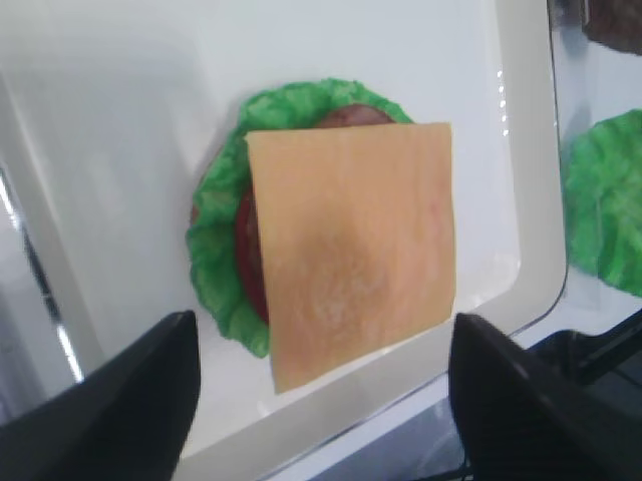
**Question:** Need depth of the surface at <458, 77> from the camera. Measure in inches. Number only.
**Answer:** 10.0

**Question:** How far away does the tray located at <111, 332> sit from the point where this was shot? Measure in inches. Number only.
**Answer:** 7.1

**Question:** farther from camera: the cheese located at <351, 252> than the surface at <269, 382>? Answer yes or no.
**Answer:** No.

